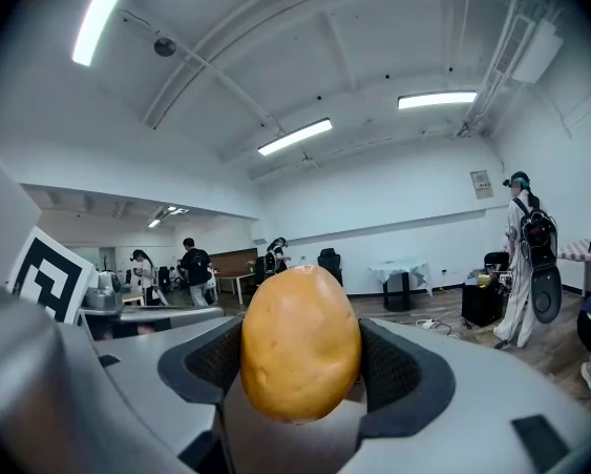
greater camera distance (pixel 392,167, pixel 252,273)	pixel 252,273
pixel 296,166 depth from viewpoint	3.94m
camera-nearest of pixel 293,250 and pixel 181,157	pixel 181,157
nearer item, pixel 203,119 vs pixel 429,192	pixel 203,119
Euclidean distance pixel 293,250 to pixel 203,119	3.58m
